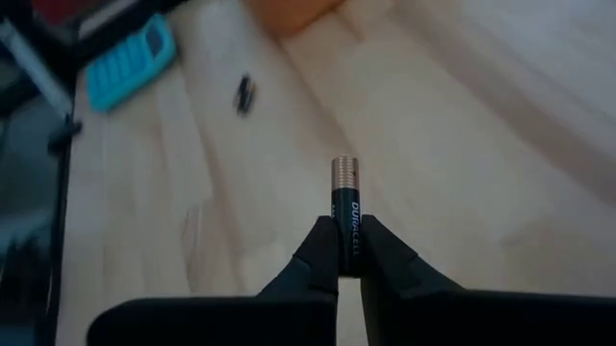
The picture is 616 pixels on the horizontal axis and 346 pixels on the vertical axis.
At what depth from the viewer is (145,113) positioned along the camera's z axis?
422mm

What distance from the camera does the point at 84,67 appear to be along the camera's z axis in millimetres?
555

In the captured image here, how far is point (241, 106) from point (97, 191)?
0.209 meters

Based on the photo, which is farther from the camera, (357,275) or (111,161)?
(111,161)

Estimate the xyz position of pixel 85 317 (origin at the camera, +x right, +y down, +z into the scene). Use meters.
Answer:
(-0.216, 0.136, 0.297)

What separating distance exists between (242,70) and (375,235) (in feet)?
1.173

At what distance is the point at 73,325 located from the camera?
0.298m

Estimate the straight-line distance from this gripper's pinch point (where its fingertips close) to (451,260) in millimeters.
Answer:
139

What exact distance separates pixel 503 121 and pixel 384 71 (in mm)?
120

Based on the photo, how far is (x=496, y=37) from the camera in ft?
0.935

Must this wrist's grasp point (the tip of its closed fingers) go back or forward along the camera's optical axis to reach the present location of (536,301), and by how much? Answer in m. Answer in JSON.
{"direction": "back", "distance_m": 0.074}

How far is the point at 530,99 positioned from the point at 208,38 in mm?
411

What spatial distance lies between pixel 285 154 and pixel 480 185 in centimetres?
17.0

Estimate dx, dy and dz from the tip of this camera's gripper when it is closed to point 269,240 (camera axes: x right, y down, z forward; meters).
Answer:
(-0.045, 0.037, 0.158)

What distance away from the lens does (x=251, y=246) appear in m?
0.271

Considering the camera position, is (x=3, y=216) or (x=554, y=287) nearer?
(x=554, y=287)

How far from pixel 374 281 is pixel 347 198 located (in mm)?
36

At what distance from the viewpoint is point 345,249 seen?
9.6 cm

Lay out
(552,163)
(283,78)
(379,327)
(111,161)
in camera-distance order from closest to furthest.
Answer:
1. (379,327)
2. (552,163)
3. (283,78)
4. (111,161)

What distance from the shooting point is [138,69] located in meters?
0.440

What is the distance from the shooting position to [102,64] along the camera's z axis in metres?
0.478

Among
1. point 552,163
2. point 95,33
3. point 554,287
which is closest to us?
point 554,287

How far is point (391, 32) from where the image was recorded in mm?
335

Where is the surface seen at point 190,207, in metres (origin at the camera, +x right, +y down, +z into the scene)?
(-0.122, 0.032, 0.316)

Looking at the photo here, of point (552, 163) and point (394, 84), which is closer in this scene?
point (552, 163)

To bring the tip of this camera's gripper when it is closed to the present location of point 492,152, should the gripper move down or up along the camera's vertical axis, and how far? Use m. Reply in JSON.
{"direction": "up", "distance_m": 0.036}

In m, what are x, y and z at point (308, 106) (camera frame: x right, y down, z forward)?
(-0.002, -0.072, 0.325)
